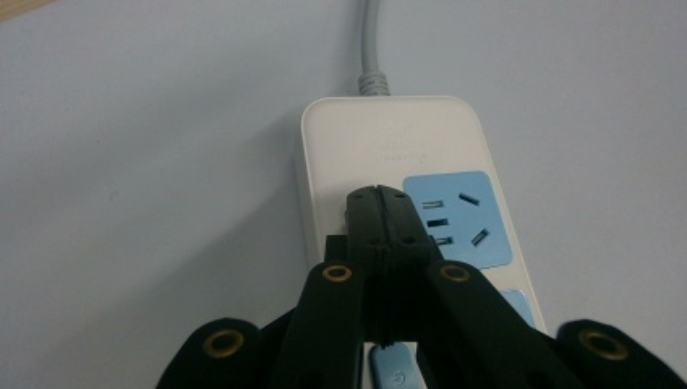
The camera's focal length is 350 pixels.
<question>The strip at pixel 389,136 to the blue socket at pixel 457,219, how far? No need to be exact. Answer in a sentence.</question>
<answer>They're about 4 centimetres apart.</answer>
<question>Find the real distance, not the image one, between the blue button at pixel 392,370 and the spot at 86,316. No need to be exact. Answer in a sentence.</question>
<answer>I get 10 centimetres.</answer>
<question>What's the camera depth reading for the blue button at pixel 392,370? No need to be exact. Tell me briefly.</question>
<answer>Close to 8 centimetres.</answer>
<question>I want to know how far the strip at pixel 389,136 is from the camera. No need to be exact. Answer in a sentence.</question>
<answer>That's 12 centimetres.</answer>
